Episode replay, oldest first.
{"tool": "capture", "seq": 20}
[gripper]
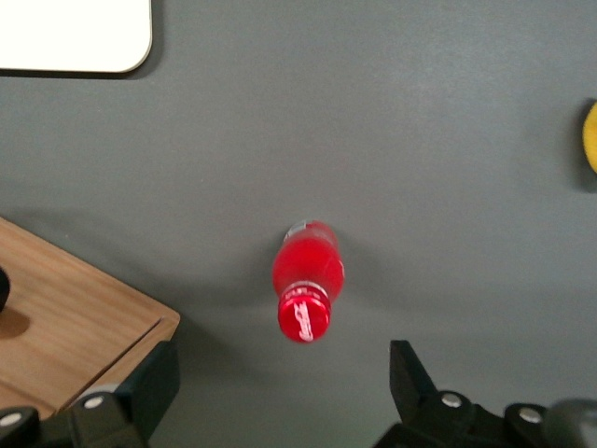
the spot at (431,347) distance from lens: 38.5 cm
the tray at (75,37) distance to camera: 33.6 cm
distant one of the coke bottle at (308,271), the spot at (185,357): the spot at (185,357)
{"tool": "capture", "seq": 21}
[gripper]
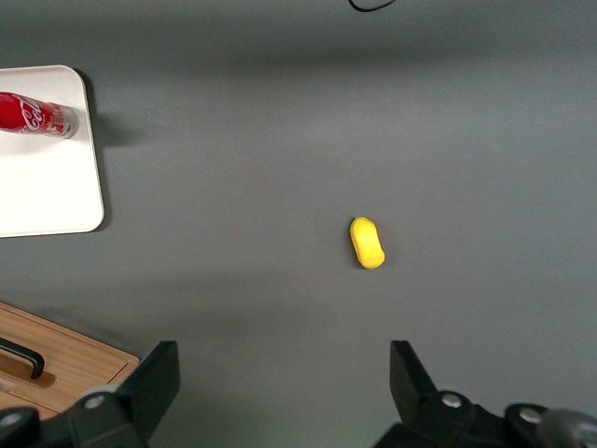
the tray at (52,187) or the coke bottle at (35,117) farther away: the tray
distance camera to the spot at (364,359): 65.4 cm
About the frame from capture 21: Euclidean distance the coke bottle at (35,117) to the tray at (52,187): 14.4 cm
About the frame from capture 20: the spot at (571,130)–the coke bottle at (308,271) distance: 31.6 cm
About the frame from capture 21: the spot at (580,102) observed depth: 58.5 cm
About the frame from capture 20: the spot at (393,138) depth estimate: 35.2 cm
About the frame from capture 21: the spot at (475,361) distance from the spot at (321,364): 28.3 cm
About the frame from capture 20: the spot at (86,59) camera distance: 33.9 cm
